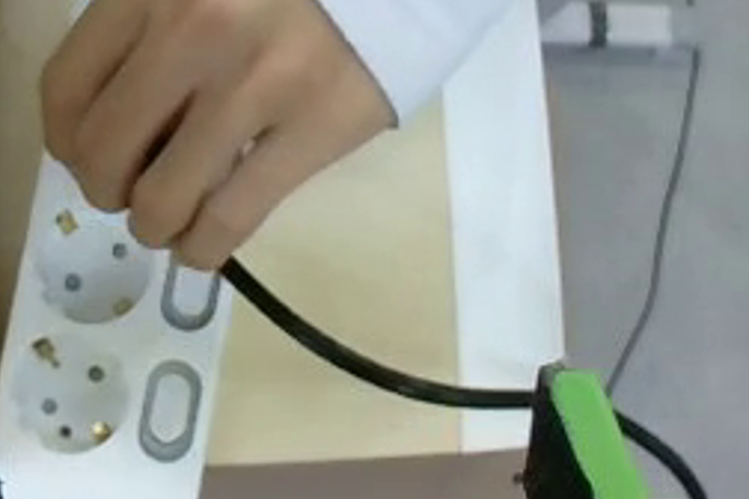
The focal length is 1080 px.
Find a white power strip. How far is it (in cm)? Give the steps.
Position in the image: (117, 328)
Edges: (9, 330), (216, 369)
Span in pixels = sqrt((216 - 9)^2 + (369 - 330)^2) = 211 px
Actual span ≈ 6.7 cm
Distance from the camera = focal length * actual span / span in pixels = 1080 * 6.7 / 211 = 34.3 cm
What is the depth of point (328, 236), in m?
0.38
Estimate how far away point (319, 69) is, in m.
0.26
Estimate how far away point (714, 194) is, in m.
1.35
